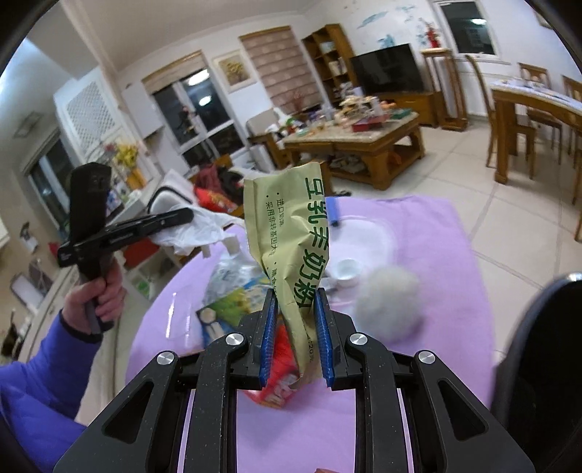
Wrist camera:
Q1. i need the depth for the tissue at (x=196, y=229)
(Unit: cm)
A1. Roughly 22.5cm.

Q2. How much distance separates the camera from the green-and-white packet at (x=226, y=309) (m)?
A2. Roughly 0.238m from the viewpoint.

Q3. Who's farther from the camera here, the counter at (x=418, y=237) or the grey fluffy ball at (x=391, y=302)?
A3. The farther one is the counter.

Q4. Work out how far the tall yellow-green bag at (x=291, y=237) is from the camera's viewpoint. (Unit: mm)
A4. About 126mm.

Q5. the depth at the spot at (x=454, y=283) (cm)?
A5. It's 20.7cm away.

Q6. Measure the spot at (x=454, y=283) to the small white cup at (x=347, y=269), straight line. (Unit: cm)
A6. That's roughly 14.5cm.

